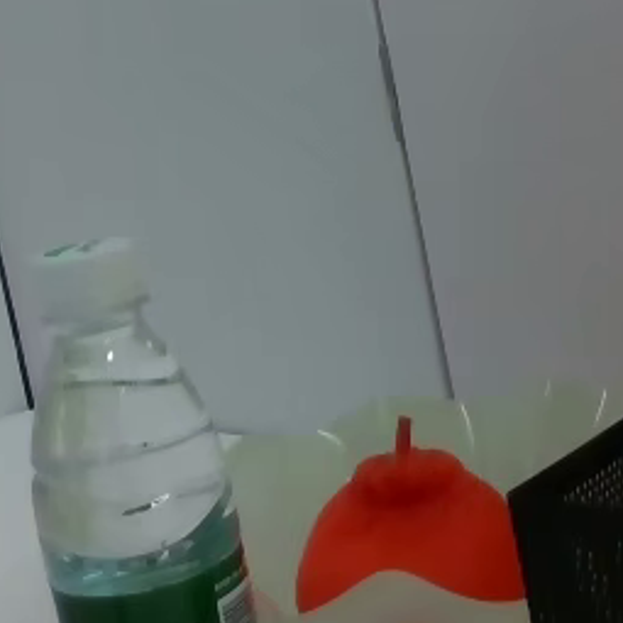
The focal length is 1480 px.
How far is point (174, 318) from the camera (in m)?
0.879
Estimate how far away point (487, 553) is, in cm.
48.5
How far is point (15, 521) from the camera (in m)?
0.781
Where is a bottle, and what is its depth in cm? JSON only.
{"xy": [140, 550], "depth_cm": 42.5}
